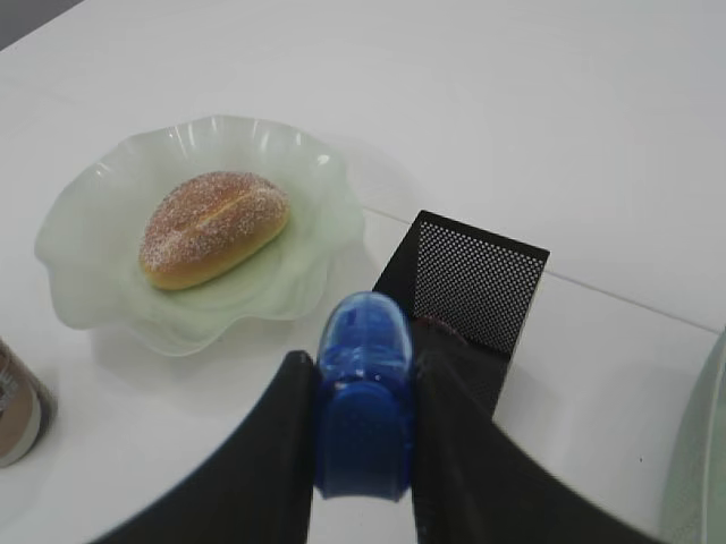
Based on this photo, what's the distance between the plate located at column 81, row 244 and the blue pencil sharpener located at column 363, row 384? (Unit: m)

Roughly 0.360 m.

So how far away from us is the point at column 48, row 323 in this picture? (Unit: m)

Somewhere near 0.397 m.

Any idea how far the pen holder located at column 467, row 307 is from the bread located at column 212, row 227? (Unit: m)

approx 0.177 m

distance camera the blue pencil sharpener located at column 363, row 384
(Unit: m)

I'd say 0.097 m.

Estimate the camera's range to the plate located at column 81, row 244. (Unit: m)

Roughly 0.395 m.

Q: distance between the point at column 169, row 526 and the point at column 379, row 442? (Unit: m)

0.044 m

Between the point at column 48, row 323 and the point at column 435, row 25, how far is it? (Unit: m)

Looks like 0.508 m.

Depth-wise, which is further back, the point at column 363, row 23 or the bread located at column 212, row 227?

The point at column 363, row 23, by depth.

